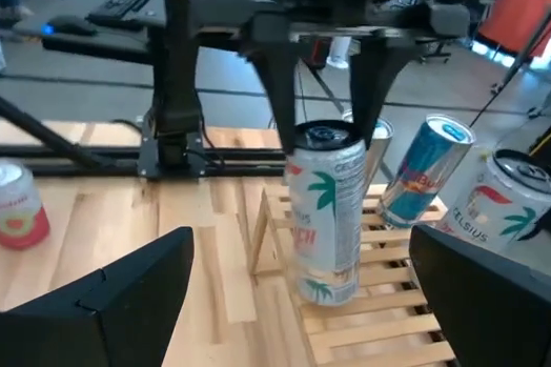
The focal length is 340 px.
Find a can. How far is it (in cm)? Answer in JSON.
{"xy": [443, 140], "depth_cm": 33.8}
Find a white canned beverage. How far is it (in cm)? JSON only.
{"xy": [515, 189], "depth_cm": 25.5}
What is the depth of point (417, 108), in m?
3.207
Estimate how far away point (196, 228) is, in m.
0.581
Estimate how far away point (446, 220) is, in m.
0.311
